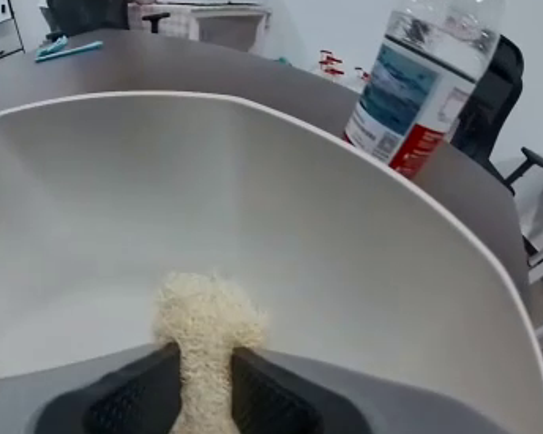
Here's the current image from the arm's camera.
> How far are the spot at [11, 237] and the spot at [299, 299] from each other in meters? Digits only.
0.158
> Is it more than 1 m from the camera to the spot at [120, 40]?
No
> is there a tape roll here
No
